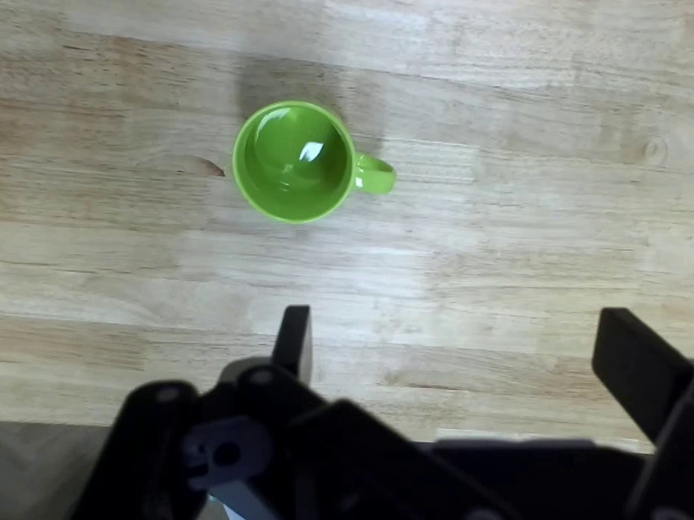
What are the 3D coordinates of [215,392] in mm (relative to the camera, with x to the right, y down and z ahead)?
(-29, 30, 119)

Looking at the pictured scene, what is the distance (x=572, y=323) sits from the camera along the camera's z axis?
1.760ft

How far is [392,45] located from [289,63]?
0.085 meters

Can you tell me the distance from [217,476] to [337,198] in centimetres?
28.4

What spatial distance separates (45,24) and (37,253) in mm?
193

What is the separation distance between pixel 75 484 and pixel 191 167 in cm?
135.9

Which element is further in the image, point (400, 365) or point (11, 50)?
point (400, 365)

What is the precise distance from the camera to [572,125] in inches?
18.17

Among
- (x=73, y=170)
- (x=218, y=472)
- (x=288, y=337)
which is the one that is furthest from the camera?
(x=73, y=170)

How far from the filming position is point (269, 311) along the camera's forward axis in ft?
1.685

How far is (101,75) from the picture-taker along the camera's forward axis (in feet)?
1.408

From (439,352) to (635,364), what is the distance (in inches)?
16.19

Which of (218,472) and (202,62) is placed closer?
(218,472)

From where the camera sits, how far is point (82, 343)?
516mm

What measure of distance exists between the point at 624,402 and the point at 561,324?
421 mm

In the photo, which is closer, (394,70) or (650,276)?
(394,70)

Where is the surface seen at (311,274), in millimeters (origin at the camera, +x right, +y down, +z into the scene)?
(-33, 14, 502)

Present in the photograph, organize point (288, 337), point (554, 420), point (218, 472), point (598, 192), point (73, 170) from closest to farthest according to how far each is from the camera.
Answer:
point (218, 472) → point (288, 337) → point (73, 170) → point (598, 192) → point (554, 420)

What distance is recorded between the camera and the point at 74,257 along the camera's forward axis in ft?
1.586

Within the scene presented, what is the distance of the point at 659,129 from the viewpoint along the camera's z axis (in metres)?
0.467

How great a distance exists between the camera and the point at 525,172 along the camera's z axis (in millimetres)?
475

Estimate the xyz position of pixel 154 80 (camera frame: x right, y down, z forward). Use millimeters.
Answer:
(-155, -145, 432)

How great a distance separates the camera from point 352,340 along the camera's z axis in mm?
531
